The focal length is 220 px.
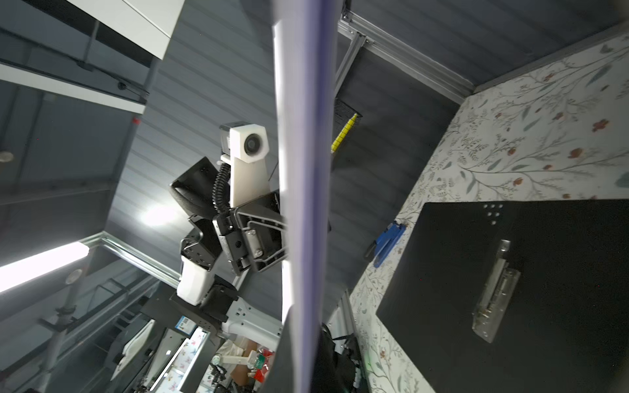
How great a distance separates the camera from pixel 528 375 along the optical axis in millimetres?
245

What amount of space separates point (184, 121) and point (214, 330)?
0.621 meters

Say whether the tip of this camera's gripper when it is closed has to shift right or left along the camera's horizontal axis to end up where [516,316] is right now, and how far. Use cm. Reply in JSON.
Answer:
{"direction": "right", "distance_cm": 27.3}

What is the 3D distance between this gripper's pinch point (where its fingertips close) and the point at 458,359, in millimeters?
372

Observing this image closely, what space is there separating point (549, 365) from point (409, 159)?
0.588 metres

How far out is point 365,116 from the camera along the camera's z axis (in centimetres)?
73.3

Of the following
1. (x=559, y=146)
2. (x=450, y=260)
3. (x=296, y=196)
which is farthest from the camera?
(x=450, y=260)

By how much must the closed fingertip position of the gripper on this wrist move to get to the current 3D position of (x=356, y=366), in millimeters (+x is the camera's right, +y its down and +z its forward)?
(129, 347, 439)

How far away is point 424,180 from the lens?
66.0cm

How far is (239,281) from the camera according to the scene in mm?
823

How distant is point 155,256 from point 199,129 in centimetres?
48.9

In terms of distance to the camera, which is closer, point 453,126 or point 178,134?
point 453,126

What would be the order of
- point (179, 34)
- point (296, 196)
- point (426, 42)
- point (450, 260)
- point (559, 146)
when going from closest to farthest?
point (296, 196), point (559, 146), point (450, 260), point (426, 42), point (179, 34)

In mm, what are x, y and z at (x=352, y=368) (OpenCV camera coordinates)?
(115, 388, 515)

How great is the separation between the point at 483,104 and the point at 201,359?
1273 millimetres

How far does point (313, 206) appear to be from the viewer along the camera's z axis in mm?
65

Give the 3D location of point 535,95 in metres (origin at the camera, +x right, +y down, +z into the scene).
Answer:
(0.443, -0.172, 0.420)

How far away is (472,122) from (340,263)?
0.569 metres

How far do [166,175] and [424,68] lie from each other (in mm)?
921

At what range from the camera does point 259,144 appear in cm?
23.5

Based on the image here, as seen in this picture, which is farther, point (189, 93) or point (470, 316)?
point (189, 93)

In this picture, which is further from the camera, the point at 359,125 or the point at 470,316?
the point at 359,125

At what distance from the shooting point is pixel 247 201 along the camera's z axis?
0.240 meters

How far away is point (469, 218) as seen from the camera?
0.430 meters

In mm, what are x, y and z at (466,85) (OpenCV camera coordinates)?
(497, -303, 670)

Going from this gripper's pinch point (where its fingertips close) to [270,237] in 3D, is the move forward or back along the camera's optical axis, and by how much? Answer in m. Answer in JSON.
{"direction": "forward", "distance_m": 0.128}

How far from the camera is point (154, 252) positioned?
84.9 cm
